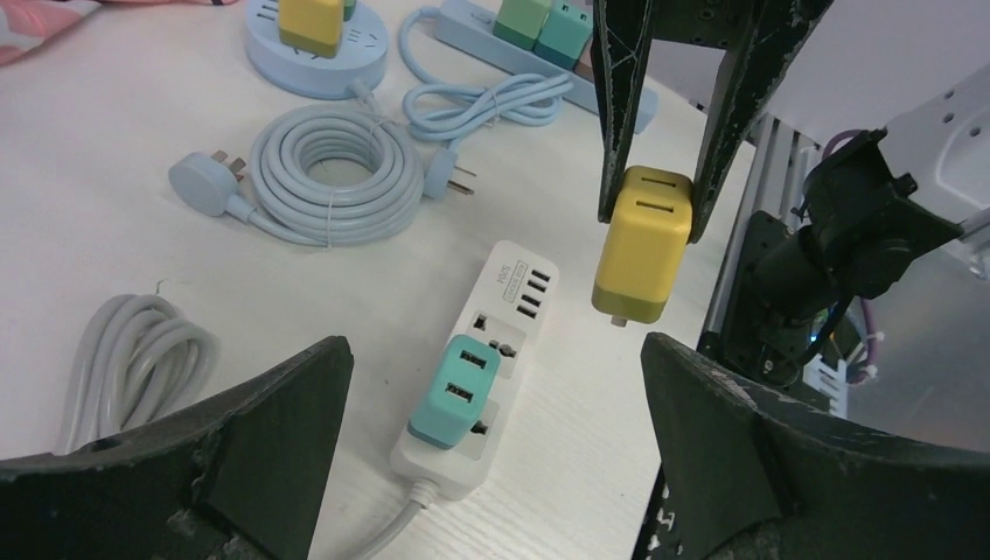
Q1. A robot must reject the incorrect claim about distance to the camera. Which does it reject: the yellow plug near 650,216 is nearer or the white power strip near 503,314 is nearer?
A1. The white power strip is nearer.

Q2. Seen from the camera, is the motion right or left when the hand shifts sideways from where the teal plug near 452,405 is to where the yellow plug near 650,216 is?
A2. Right.

Q3. If a ripple spread out evenly in all directions from the camera, which object would it pass second, the white power strip or the yellow plug near 650,216?
A3. The white power strip.

Q4. Suppose the teal plug near 452,405 is dragged straight away from the yellow plug near 650,216. Which way does it move in the camera's view, right or left?
A4. Left.

